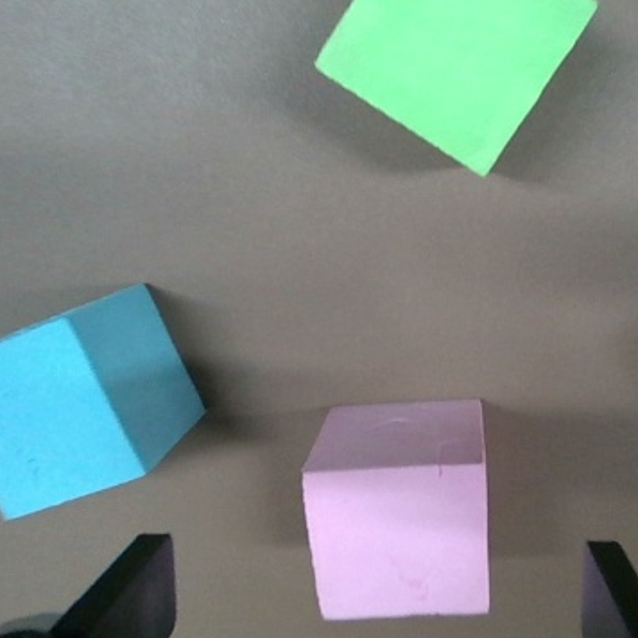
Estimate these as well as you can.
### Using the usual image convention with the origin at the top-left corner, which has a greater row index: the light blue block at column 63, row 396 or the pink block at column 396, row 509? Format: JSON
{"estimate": "the pink block"}

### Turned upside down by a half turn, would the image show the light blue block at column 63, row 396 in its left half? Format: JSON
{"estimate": "no"}

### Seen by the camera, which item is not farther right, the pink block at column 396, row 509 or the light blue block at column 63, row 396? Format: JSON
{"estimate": "the light blue block"}

